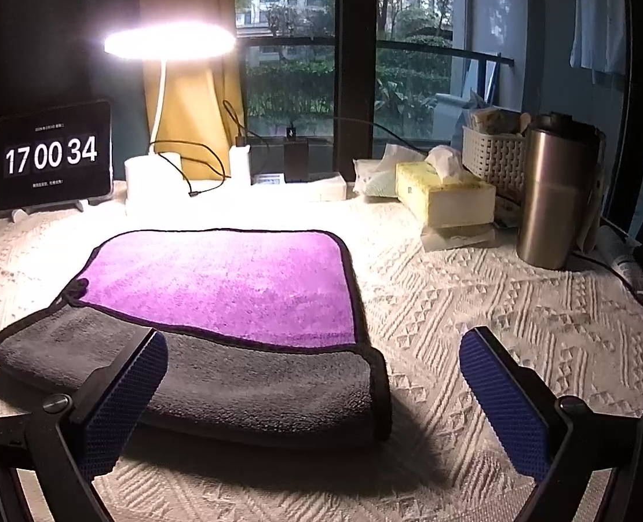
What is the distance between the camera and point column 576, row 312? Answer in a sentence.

From the viewpoint of this photo, point column 576, row 312 is 27.4 centimeters away.

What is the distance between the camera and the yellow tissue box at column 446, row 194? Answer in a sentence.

From the viewpoint of this photo, the yellow tissue box at column 446, row 194 is 37.7 centimeters away.

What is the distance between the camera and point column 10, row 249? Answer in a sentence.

From the viewpoint of this photo, point column 10, row 249 is 35.6 centimeters away.

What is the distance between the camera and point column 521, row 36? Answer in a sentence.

From the viewpoint of this photo, point column 521, row 36 is 165.8 centimeters away.

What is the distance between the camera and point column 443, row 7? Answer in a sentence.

From the viewpoint of this photo, point column 443, row 7 is 219.5 centimeters away.

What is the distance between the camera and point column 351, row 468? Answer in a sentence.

From the viewpoint of this photo, point column 351, row 468 is 17.4 centimeters away.

